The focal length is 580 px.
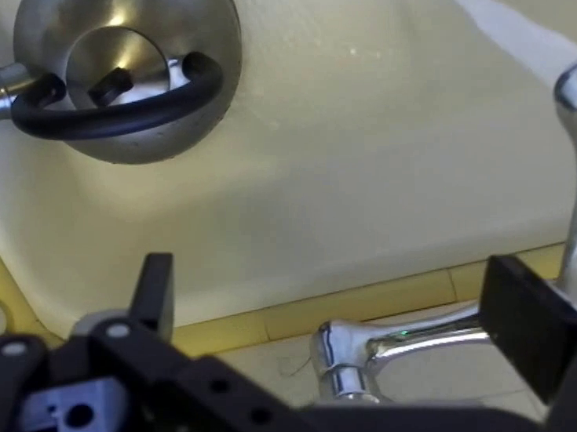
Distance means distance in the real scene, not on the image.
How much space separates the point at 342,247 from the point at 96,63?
245 millimetres

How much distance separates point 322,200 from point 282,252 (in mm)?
73

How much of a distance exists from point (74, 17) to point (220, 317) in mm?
267

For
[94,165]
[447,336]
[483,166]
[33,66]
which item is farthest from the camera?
[94,165]

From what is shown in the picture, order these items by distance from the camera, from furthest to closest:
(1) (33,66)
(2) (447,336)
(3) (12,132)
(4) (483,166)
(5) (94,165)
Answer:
(5) (94,165), (4) (483,166), (3) (12,132), (1) (33,66), (2) (447,336)

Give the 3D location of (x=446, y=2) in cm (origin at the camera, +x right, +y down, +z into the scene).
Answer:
(13.6, -18.8, 52.6)

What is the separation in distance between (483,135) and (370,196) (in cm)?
12.2

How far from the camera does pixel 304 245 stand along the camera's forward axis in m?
0.507

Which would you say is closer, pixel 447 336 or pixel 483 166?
pixel 447 336

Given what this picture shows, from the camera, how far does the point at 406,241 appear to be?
0.481 meters

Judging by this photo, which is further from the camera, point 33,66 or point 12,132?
point 12,132

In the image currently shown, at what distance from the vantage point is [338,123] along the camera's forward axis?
574 millimetres

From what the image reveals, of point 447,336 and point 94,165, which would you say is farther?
point 94,165

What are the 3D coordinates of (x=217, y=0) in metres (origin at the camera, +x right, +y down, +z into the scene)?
(-0.057, -0.175, 0.461)

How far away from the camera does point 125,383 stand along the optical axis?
0.103 metres

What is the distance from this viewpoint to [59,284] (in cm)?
49.4

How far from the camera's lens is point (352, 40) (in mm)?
537

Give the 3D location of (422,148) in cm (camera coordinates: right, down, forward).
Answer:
(12.5, -6.4, 56.5)

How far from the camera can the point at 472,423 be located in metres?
0.096

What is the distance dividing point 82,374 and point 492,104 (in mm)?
533

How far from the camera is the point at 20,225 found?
0.468 m

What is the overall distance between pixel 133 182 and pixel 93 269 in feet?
0.348

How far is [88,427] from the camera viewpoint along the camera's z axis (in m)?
0.111
